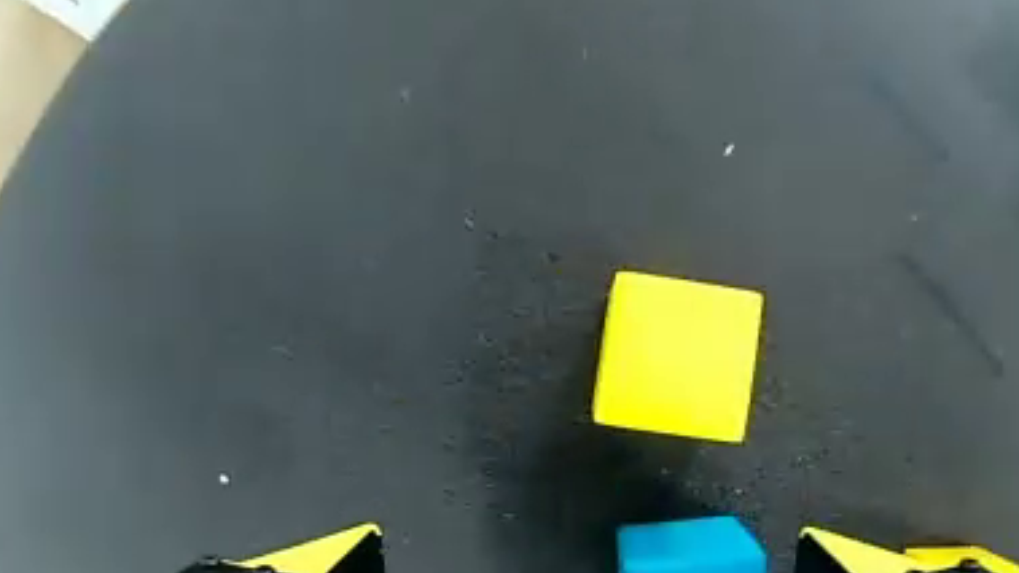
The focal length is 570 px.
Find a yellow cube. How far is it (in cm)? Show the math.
Position in the image: (676, 359)
Edge pixels: (601, 346), (756, 368)
Size in pixels = sqrt((756 - 601)**2 + (368 - 346)**2) = 157 px
True size ~ 3.1 cm
Depth = focal length * true size / size in pixels = 570 * 3.1 / 157 = 11.3 cm
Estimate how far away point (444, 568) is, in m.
0.136
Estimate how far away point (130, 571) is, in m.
0.136
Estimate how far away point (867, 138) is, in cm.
14.0
